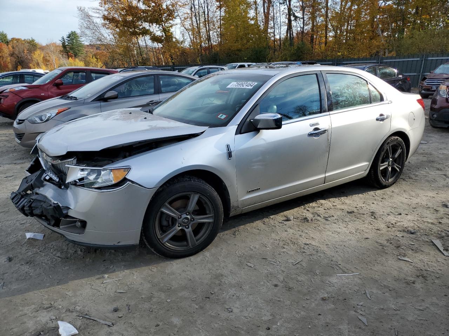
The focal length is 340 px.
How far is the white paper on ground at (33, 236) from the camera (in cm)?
357.0
